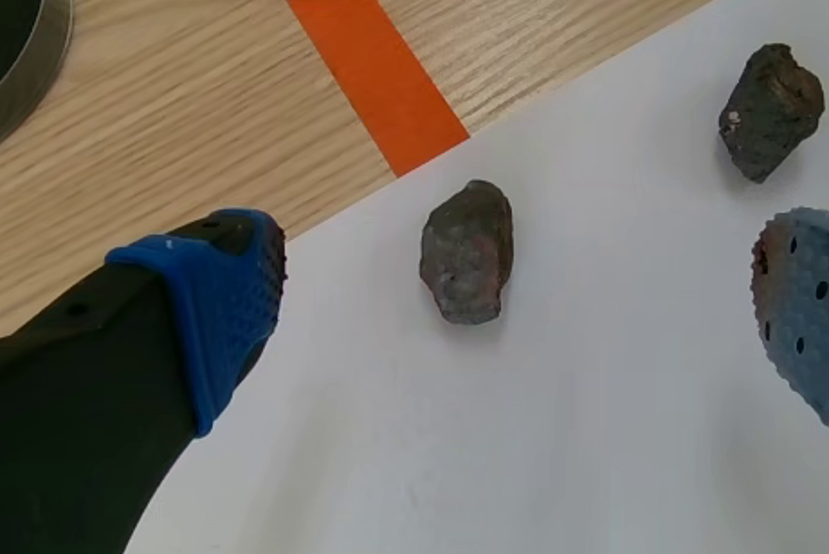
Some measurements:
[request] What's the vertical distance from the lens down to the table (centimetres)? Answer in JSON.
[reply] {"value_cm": 15.1}
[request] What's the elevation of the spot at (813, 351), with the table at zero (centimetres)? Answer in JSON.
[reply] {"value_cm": 4.4}
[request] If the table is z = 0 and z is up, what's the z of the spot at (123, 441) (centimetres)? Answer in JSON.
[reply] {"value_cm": 6.6}
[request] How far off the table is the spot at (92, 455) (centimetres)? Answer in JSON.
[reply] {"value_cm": 7.1}
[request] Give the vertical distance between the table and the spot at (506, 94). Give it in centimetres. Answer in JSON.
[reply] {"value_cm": 0.0}
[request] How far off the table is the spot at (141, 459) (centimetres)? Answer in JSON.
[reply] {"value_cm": 6.1}
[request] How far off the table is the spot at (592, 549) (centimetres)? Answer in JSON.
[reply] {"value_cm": 0.0}
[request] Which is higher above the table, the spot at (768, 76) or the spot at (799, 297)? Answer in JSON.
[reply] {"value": "spot at (799, 297)"}
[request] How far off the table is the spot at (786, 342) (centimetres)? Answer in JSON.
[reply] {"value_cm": 3.8}
